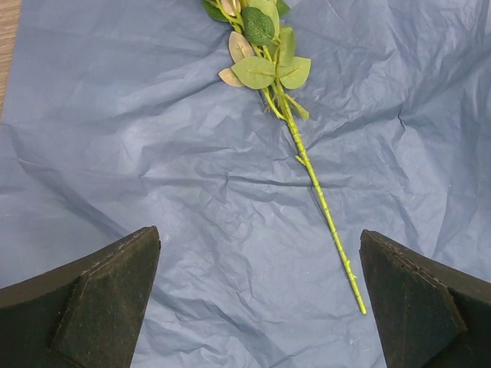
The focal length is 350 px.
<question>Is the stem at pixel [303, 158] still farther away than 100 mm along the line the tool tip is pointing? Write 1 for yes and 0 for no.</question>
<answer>1</answer>
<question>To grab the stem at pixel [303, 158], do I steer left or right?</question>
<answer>right</answer>
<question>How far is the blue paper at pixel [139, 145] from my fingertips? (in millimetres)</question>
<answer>221</answer>
